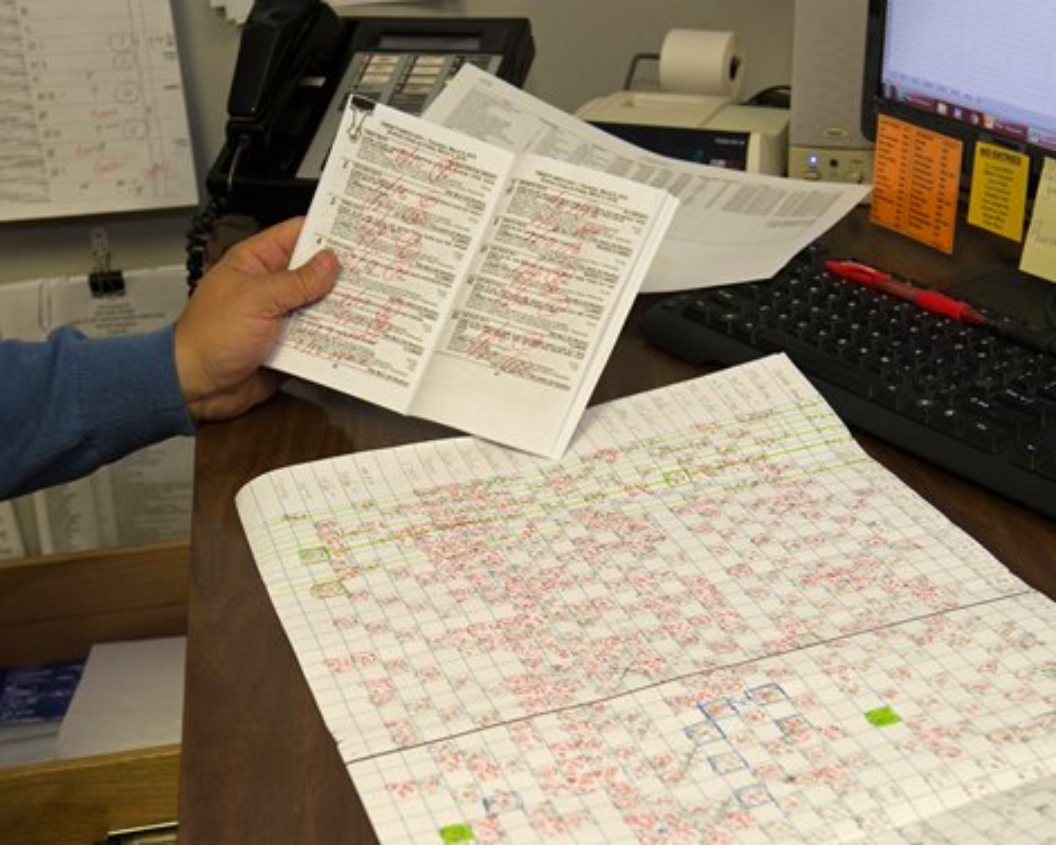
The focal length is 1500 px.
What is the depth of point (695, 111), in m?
1.38
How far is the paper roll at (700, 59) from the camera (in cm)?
143.8
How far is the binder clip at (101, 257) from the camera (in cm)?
162.3
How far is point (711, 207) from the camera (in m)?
1.19
